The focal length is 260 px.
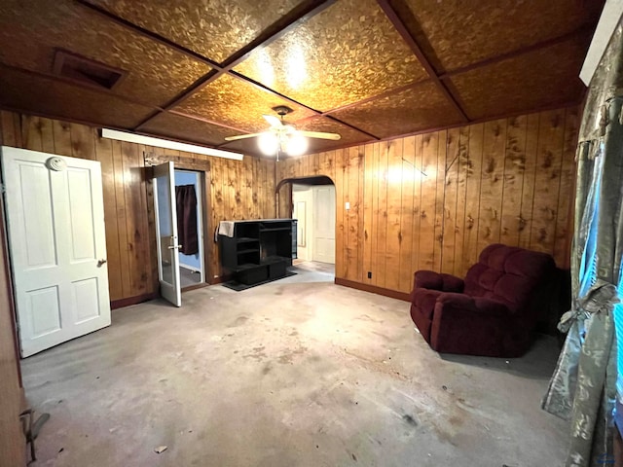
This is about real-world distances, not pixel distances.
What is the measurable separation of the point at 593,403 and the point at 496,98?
2.53m

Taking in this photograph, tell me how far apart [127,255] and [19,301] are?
4.28 feet

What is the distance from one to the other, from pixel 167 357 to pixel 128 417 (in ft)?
2.26

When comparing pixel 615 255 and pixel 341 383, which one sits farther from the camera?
pixel 341 383

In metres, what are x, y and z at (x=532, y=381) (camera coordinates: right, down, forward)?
(1.75, 1.18, 2.03)

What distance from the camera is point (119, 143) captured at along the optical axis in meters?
3.48

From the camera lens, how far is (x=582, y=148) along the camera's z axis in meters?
1.58

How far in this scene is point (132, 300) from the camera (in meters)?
3.67

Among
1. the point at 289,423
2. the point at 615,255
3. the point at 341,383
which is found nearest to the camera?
the point at 615,255

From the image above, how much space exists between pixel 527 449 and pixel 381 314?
74.9 inches

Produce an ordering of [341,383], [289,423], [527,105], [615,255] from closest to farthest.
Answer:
[615,255], [289,423], [341,383], [527,105]

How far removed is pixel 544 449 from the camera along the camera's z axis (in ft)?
4.77

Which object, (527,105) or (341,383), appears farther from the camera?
(527,105)

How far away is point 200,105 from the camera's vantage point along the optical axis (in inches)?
104

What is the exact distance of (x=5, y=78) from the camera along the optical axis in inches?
83.1

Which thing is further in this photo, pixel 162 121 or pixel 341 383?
pixel 162 121

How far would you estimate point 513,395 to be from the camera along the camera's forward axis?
1.88m

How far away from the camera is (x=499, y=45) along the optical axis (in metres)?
1.67

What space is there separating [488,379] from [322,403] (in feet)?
4.47

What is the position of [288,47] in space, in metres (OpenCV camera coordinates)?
(-0.15, -1.23, 1.69)

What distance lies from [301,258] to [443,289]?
464 cm

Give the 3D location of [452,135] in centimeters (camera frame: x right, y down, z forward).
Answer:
(183, -127, 332)

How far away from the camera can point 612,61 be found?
125cm
